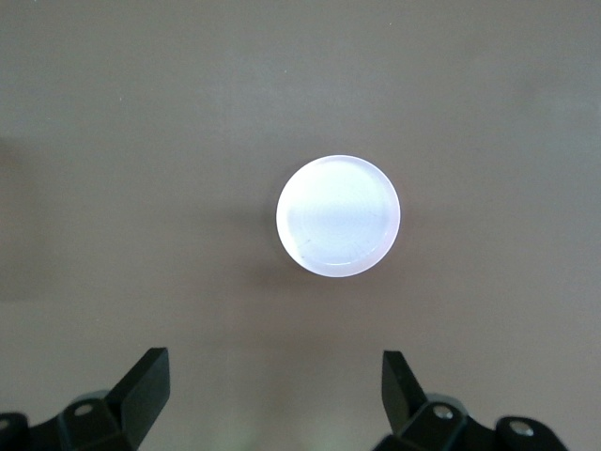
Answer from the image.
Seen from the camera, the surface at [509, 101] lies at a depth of 53.0 centimetres.
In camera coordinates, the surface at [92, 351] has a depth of 59.9 centimetres.
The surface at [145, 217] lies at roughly 55.6 centimetres from the camera.
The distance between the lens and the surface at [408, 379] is 12.3 centimetres.
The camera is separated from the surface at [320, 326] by 59.6 centimetres.
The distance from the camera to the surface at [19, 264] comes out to 56.7 centimetres.
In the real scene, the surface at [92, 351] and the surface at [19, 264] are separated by 18.0 centimetres, point to point.
